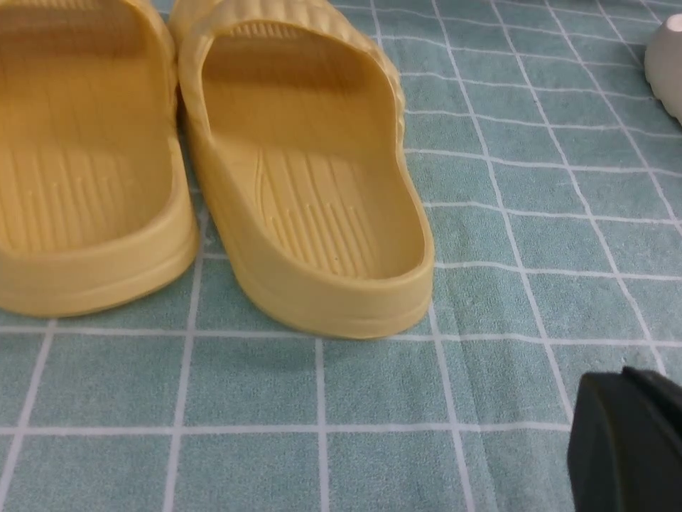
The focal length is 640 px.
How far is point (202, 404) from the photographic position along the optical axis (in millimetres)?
222

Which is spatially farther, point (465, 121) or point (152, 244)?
point (465, 121)

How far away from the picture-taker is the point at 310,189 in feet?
0.94

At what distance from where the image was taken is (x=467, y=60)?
1.363 feet

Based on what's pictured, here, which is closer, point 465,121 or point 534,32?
point 465,121

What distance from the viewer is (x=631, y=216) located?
0.33 metres

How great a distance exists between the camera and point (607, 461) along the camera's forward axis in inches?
3.63

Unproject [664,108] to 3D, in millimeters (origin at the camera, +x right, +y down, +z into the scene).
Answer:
(208, -95, 407)

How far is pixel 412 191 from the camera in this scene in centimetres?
27.9

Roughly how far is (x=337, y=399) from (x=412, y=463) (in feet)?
0.11

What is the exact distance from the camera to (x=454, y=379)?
0.794ft

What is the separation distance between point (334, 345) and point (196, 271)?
0.211 ft

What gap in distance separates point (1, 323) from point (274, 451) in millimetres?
108

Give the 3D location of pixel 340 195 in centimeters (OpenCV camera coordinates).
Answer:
(0.0, -2.7, 28.5)

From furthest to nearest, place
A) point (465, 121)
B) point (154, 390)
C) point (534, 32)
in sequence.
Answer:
point (534, 32) > point (465, 121) > point (154, 390)

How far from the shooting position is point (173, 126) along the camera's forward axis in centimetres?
28.3

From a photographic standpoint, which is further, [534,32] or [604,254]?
[534,32]

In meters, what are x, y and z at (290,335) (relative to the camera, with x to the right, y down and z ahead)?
(-0.019, 0.030, 0.246)

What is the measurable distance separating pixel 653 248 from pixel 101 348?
0.837 feet

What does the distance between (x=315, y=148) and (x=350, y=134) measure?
22 millimetres

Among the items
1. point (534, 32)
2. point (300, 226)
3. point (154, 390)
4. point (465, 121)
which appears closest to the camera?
point (154, 390)

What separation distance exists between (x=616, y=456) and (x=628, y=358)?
191mm

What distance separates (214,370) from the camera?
23.1 cm
